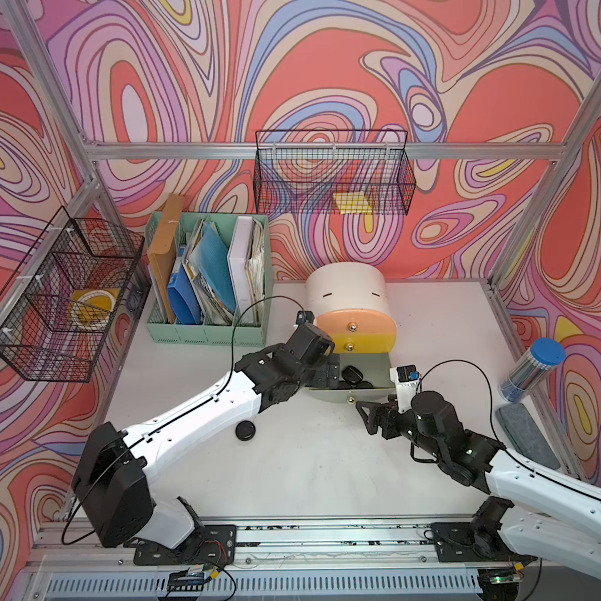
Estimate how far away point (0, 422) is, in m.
0.682
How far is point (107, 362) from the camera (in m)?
1.043
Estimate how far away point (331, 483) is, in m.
0.831
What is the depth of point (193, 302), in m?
1.014
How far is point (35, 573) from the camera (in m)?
0.726
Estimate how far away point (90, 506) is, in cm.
43.8
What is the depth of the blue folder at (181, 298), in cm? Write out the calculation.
Edges: (172, 271), (190, 325)
Real span ≈ 15.7 cm
Apparent span = √((190 - 172)² + (325 - 271)²) = 57 px
Focal length ≈ 370 px
Distance from the camera = focal length · real span / apparent span = 370 · 15.7 / 57 = 101.9 cm
